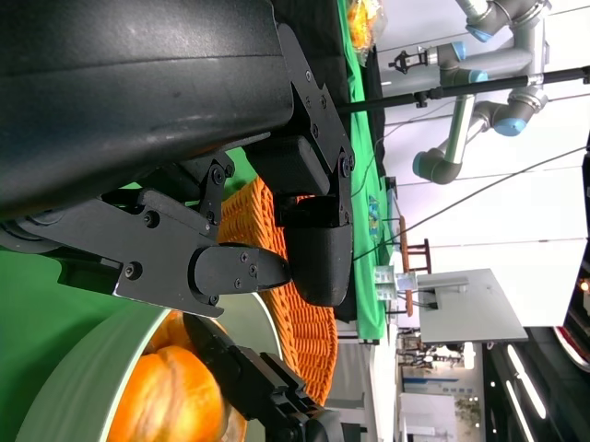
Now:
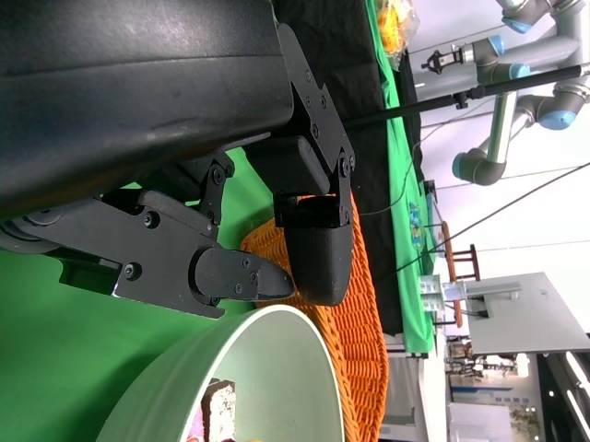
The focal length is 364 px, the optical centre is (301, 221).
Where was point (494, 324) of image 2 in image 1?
[443, 315]
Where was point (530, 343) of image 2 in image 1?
[474, 333]
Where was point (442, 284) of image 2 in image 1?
[395, 274]
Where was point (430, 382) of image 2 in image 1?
[379, 368]
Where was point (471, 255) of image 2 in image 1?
[425, 249]
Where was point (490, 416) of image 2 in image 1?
[437, 405]
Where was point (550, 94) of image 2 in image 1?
[505, 102]
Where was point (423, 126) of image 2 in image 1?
[388, 124]
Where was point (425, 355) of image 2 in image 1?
[376, 342]
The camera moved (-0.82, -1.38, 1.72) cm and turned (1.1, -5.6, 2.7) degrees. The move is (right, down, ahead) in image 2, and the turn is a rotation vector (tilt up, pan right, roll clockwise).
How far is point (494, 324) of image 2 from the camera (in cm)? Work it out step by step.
Same point in image 1: (443, 315)
Lens distortion: small
Without the rotation = (443, 315) rotated by (-1.1, 5.6, -2.7) degrees = (491, 319)
Shift in y = 319 − 324 = -5 px, too small to triangulate
Depth by eye ≈ 131.6 cm
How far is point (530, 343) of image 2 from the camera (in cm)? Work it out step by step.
Same point in image 1: (474, 333)
Lens distortion: small
Without the rotation = (474, 333) rotated by (-1.1, 5.6, -2.7) degrees = (527, 337)
Shift in y = 337 − 343 = -6 px, too small to triangulate
Depth by eye ≈ 118.1 cm
